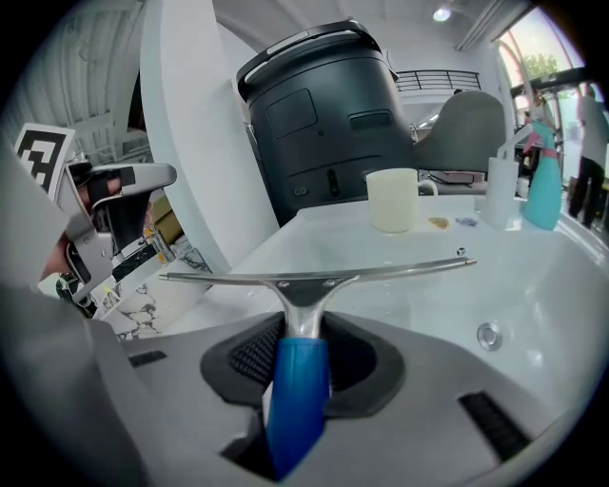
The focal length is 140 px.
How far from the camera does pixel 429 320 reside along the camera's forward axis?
0.130 m

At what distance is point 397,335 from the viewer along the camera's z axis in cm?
6.1

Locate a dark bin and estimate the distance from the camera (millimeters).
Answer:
[324,132], 351 millimeters

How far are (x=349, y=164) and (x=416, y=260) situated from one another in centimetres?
31.7

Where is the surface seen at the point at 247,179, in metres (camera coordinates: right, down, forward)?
(-0.166, -0.186, 0.392)

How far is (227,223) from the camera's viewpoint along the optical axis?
1.115 ft

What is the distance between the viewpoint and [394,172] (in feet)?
0.704

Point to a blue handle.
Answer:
(296, 380)

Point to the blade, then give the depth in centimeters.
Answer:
[314,276], 11.7 centimeters

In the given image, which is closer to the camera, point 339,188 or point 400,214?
point 400,214

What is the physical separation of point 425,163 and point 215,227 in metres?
0.737

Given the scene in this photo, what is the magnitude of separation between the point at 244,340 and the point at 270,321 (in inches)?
1.02

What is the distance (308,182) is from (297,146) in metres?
0.119

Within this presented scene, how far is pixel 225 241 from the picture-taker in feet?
1.088

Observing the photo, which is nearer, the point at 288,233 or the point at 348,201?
the point at 288,233

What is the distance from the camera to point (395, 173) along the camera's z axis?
213 mm

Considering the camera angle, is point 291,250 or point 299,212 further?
point 299,212

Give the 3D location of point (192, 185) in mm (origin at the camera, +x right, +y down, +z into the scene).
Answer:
(-243, -122, 256)

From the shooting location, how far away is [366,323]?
0.078m

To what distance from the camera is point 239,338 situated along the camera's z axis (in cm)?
6.2
